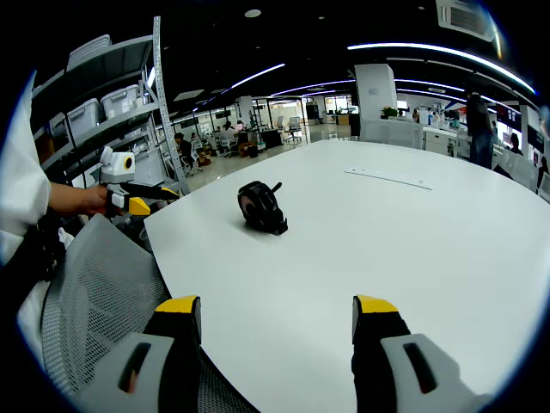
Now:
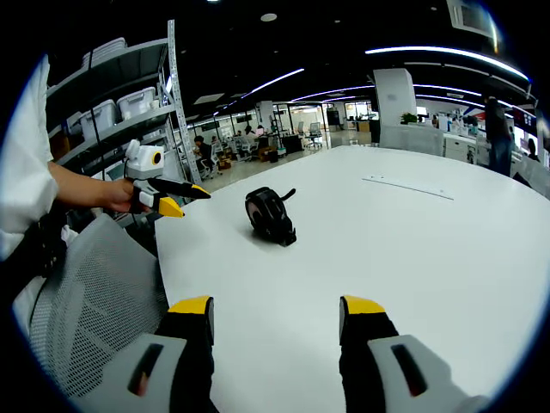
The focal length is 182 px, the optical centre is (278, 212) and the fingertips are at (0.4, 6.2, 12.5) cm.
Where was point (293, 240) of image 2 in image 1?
[285, 229]
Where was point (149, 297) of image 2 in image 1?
[150, 293]
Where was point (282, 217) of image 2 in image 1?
[274, 208]
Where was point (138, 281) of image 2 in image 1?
[137, 279]
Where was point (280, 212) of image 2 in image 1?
[272, 204]
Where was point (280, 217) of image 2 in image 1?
[272, 208]
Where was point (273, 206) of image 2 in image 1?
[266, 198]
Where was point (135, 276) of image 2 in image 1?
[133, 274]
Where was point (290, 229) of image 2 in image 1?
[281, 219]
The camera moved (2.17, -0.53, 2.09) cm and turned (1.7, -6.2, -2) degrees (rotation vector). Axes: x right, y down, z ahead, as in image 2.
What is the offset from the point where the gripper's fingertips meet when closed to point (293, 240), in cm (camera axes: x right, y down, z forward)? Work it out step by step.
In image 1: (285, 229)
Lens distortion: small
Without the rotation = (285, 229) rotated by (-1.7, 6.2, 2) degrees = (304, 235)
Parallax in x = 304 − 293 = 11 px
Pixels from centre = 304 − 278 = 26 px
Depth = (focal length × move right − pixels from centre × move ahead) / parallax = (182 × 2.17 − 26 × 2.09) / 11 = (394.94 − 54.34) / 11 = 340.6 / 11 = 31.0 cm
Right of the camera = (x − centre x) × depth / focal length = (293 − 278) × 31.0 / 182 = 2.6 cm
Down from the camera = (y − centre y) × depth / focal length = (240 − 212) × 31.0 / 182 = 4.8 cm
From the fingertips = (right, down, depth) − fingertips = (2.6, 4.8, 31.0) − (0.4, 6.2, 12.5) = (2.2, -1.4, 18.5) cm
Between the fingers? no
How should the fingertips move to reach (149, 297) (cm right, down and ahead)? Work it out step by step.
In image 1: (150, 293)
Lens distortion: too large to triangulate
Depth by eye ≈ 22.3 cm
Right of the camera ≈ -21.3 cm
Down from the camera ≈ 14.1 cm
From the fingertips = (right, down, depth) − fingertips = (-21.3, 14.1, 22.3) − (0.4, 6.2, 12.5) = (-21.7, 7.9, 9.8) cm
Between the fingers? no
